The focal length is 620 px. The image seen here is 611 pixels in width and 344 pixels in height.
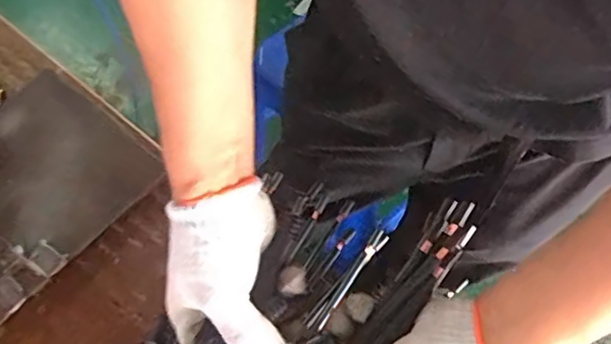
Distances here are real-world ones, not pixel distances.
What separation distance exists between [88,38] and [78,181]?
3.697 ft

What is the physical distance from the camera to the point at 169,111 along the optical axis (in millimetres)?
419

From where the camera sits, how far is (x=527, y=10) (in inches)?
12.83

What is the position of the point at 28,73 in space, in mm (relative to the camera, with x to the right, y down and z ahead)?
(-302, -107, 712)

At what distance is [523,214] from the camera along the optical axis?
59.4 cm

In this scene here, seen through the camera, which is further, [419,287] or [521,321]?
[419,287]

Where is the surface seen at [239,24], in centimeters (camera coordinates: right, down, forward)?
(-4.3, -9.8, 42.5)

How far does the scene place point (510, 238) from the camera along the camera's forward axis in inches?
24.92

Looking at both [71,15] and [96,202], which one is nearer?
[96,202]

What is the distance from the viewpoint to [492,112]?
18.21 inches

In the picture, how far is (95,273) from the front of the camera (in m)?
0.594

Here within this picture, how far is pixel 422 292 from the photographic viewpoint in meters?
0.449

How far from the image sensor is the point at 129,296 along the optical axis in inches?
23.39

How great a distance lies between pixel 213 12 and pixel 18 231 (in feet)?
1.087

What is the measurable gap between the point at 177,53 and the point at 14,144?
320 millimetres

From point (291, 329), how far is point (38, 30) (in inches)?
55.21

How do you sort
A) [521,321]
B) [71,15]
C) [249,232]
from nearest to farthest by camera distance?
[521,321] < [249,232] < [71,15]

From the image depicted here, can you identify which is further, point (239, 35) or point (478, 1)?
point (239, 35)

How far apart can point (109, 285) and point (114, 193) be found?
91mm

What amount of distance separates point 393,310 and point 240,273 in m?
0.115

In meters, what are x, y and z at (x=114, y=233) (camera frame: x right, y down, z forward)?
(-0.182, 0.060, 0.608)

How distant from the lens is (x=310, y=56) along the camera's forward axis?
2.051 feet

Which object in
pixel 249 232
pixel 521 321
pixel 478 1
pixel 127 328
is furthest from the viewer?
pixel 127 328
